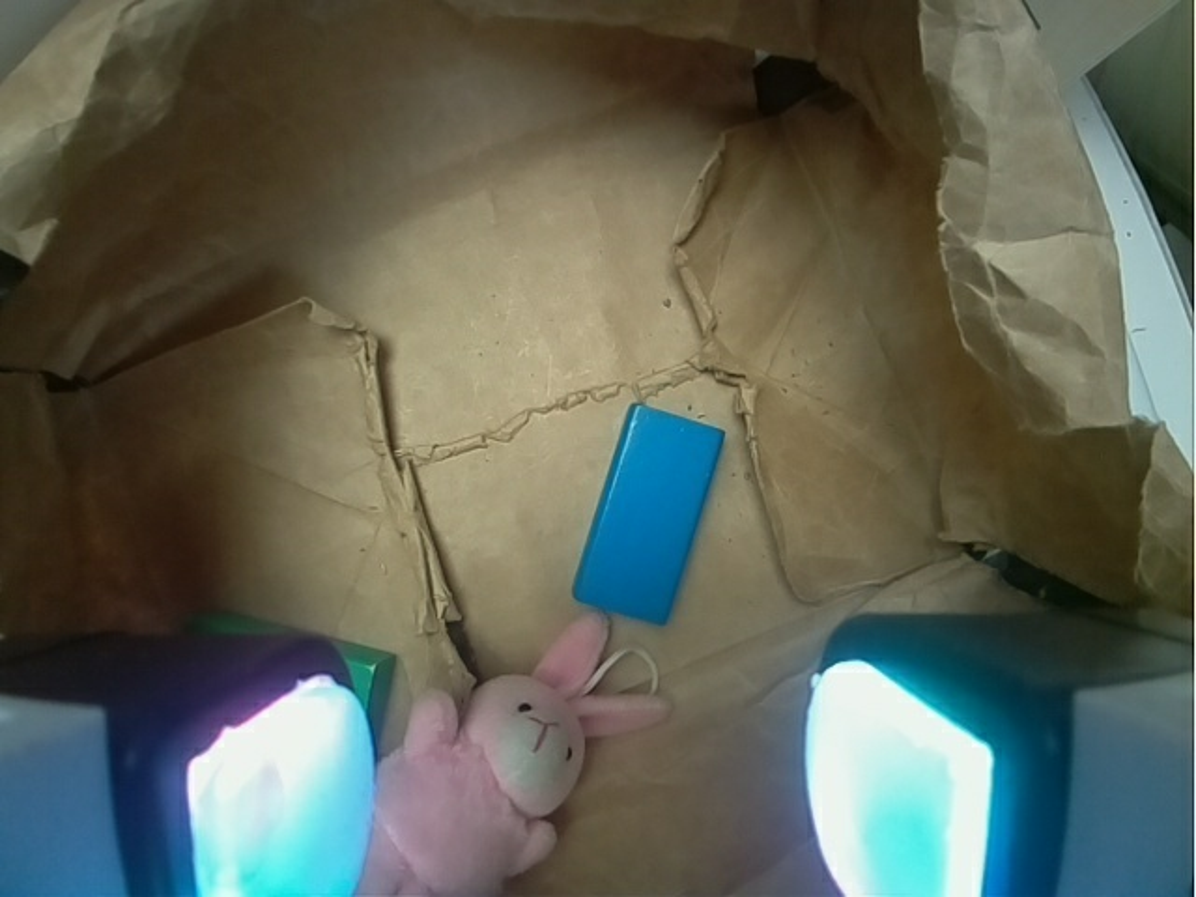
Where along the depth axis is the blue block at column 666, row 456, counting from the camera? 0.183 m
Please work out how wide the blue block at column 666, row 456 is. 0.029 m
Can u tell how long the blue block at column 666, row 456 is 0.060 m
